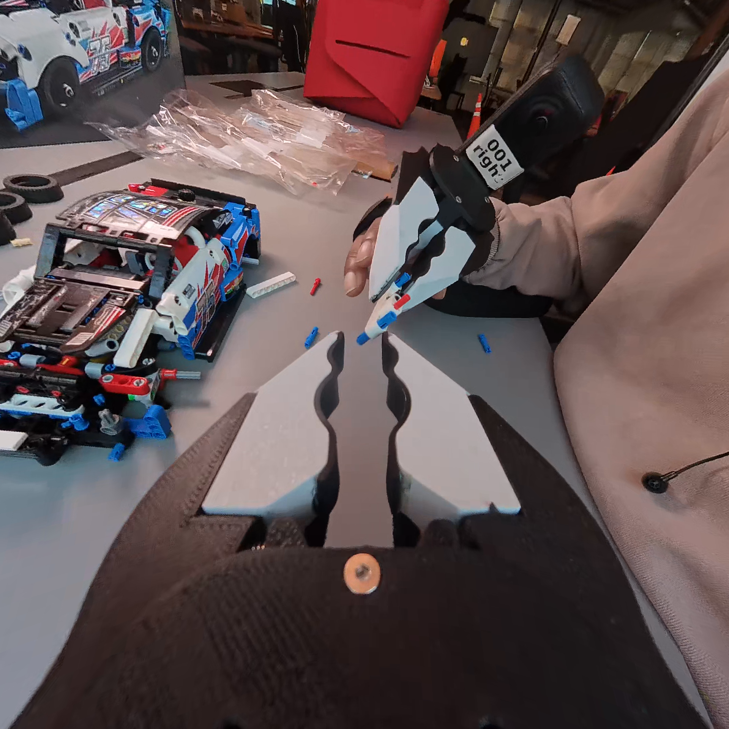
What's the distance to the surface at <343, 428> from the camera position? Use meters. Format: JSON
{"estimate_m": 0.21}

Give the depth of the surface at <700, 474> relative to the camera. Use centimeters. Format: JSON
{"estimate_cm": 17}

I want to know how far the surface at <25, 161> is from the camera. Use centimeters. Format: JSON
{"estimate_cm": 38}

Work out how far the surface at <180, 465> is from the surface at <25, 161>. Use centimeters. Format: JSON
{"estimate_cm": 56}

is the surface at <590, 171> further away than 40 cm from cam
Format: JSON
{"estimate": true}

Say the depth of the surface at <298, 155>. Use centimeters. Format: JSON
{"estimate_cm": 48}

